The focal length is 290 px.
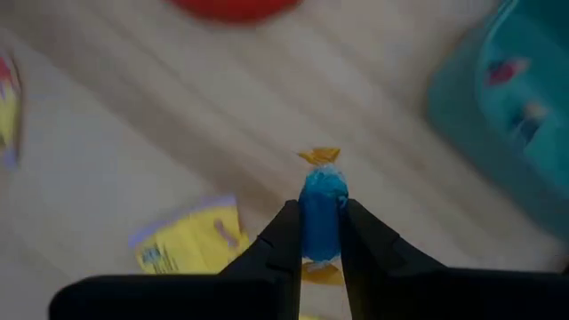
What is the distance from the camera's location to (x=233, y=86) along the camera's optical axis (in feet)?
0.712

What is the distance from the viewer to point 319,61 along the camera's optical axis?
22.2cm

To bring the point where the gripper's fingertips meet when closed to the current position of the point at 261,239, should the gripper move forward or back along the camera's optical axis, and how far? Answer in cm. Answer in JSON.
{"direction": "back", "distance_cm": 3.6}

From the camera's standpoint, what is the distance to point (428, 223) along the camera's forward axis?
0.744 ft

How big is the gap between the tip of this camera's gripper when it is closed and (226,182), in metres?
0.121

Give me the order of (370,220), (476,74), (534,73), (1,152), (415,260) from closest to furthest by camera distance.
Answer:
(415,260) < (370,220) < (476,74) < (1,152) < (534,73)

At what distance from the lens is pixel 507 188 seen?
0.214 meters

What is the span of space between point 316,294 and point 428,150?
0.466 ft

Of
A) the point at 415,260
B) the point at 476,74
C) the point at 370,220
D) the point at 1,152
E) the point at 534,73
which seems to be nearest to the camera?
the point at 415,260

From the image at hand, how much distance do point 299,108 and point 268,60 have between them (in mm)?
43

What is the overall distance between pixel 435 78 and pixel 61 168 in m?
0.287

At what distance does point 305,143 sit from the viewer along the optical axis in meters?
0.221

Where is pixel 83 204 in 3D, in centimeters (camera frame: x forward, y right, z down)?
(20.9, -14.9, 3.1)

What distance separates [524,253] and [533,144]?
89mm

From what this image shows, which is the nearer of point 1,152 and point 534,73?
point 1,152

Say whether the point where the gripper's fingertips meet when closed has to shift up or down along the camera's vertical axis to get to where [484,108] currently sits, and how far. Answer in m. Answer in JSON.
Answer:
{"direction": "up", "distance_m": 0.048}

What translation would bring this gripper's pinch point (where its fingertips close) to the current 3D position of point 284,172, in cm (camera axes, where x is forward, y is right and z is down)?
(11.0, -1.2, -1.0)

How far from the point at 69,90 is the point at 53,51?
30mm

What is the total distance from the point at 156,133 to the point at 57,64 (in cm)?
8.7

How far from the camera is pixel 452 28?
0.229 m

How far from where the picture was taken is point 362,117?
0.734ft

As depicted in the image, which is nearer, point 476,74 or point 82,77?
point 476,74

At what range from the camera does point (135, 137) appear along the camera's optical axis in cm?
21.2

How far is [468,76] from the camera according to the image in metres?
0.168

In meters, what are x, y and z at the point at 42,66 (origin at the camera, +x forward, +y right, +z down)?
(0.207, -0.177, -0.069)

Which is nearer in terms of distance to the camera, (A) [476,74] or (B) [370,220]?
(B) [370,220]

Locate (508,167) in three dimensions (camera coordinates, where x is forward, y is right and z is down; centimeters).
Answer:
(18.2, 14.1, 0.4)
